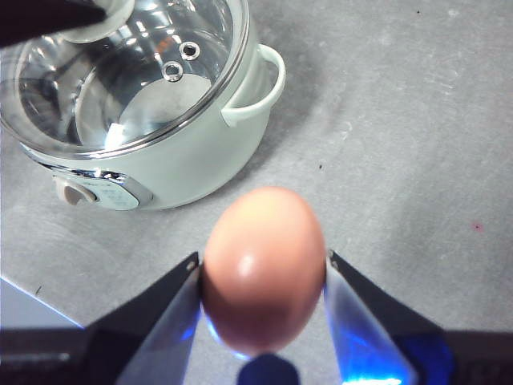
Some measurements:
the lid is the destination; in depth from the camera, the egg goes farther
Carrying the egg to the lid means a horizontal move to the left in the frame.
Toward the lid, the egg must move in the image in this vertical direction: up.
